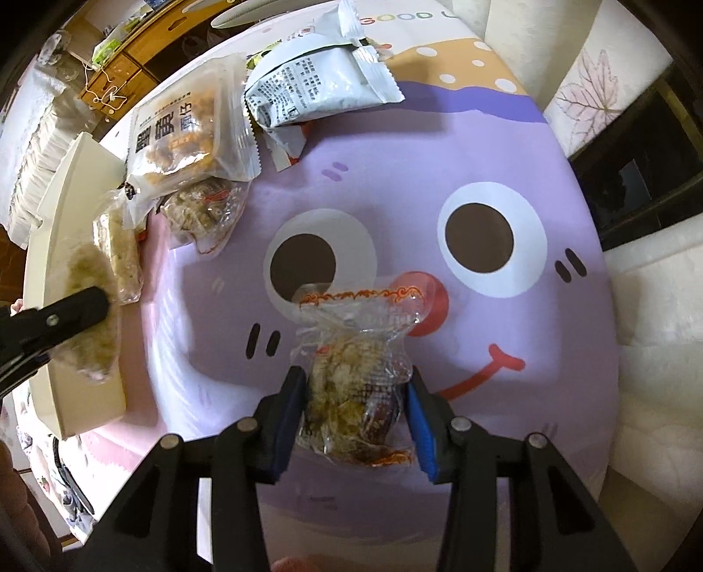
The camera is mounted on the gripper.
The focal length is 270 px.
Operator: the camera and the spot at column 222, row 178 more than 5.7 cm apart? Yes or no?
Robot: Yes.
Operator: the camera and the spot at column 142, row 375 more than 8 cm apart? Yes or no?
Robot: Yes.
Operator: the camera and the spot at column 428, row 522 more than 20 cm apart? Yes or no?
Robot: No.
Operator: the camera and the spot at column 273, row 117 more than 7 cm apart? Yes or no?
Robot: Yes.
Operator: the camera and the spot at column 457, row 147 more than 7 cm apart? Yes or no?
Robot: Yes.
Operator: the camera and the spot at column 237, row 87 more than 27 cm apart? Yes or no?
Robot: No.
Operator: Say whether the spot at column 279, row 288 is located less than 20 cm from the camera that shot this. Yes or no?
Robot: Yes.
